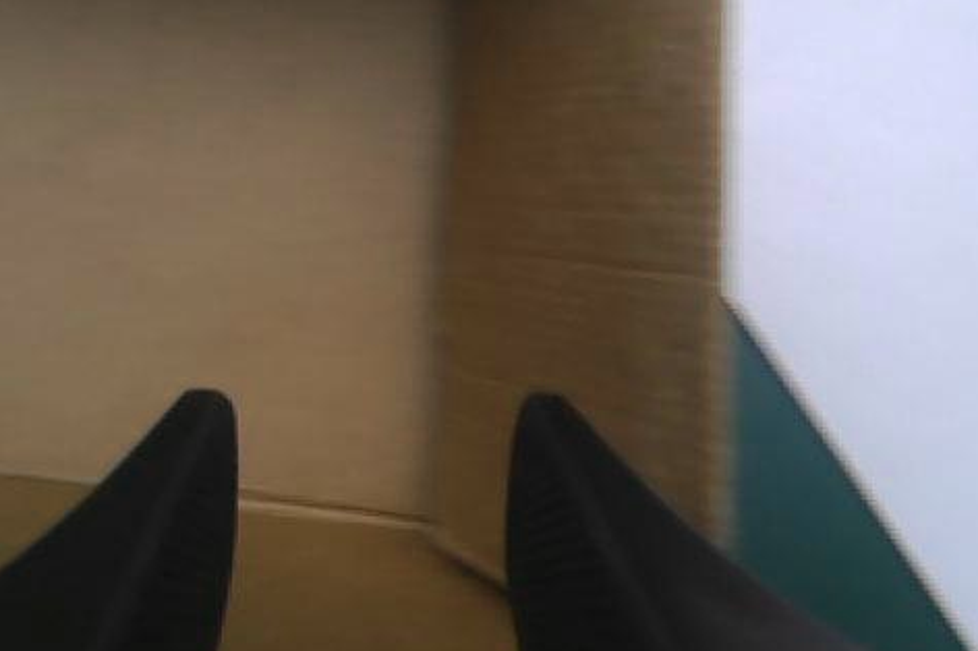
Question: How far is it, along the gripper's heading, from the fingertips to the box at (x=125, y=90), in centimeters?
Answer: 21.5 centimeters.

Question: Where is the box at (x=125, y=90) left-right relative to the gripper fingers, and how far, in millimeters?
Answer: 77 millimeters to the left.

